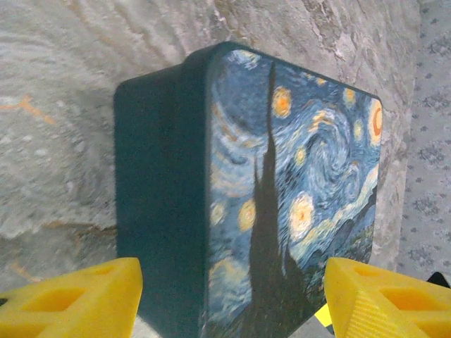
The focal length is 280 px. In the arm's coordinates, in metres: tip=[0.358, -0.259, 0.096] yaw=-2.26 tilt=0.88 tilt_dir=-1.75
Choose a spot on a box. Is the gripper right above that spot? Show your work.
Box: at (248, 151)
Going straight down, the gripper lands at: (221, 268)
Offset right in the image ≈ 0.011 m
Offset up in the image ≈ 0.040 m
Image right, in the arm's axes = (cos(yaw), sin(yaw)) = (cos(-2.26), sin(-2.26)) = (-0.636, -0.772)
Image up, in the arm's axes = (-sin(yaw), cos(yaw)) = (0.772, -0.636)
Move = offset right × image right + offset up × image up = 0.011 × (-0.636, -0.772) + 0.040 × (0.772, -0.636) = (0.024, -0.034) m
Target = tip + move = (0.358, -0.259) + (0.024, -0.034) = (0.382, -0.293) m
Distance to move = √(0.024² + (-0.034)²) = 0.042 m
Lined up (within 0.02 m)? 0.042 ≥ 0.02, so no
